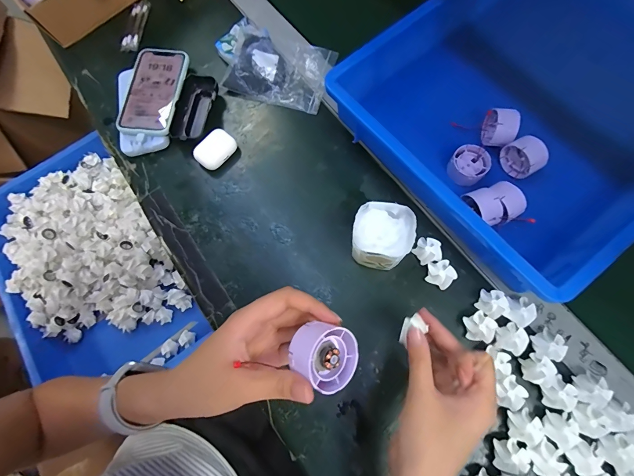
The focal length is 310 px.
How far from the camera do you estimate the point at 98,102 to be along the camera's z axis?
51.7 cm

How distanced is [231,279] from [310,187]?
0.165 metres

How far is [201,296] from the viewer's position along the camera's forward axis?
1.336ft

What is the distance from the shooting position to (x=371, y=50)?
15.76 inches

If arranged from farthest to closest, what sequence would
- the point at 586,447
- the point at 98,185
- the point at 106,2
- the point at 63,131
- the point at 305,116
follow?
the point at 63,131, the point at 98,185, the point at 106,2, the point at 305,116, the point at 586,447

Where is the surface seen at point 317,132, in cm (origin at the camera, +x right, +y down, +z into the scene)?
(0.0, -15.5, 45.9)

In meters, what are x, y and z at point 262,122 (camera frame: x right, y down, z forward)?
(-0.083, -0.177, 0.475)

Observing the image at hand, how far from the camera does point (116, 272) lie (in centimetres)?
62.2

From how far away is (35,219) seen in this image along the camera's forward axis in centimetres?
64.7

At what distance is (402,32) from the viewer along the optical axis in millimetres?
412

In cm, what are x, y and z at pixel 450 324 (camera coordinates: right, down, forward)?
(15.9, 10.3, 36.9)

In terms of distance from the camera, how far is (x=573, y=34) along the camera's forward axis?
1.823 ft

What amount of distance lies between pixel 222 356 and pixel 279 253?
19.3cm

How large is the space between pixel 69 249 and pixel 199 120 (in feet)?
1.304

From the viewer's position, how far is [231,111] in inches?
19.00

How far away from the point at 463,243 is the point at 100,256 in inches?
26.04

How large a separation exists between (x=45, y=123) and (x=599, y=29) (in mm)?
1509

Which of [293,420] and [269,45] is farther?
[269,45]

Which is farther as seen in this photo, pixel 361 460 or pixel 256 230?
pixel 256 230

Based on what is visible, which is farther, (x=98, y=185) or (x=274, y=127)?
(x=98, y=185)

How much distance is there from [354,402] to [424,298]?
0.146 metres

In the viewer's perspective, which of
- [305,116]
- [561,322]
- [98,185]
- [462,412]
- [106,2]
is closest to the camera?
[462,412]

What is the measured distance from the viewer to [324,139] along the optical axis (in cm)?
45.4
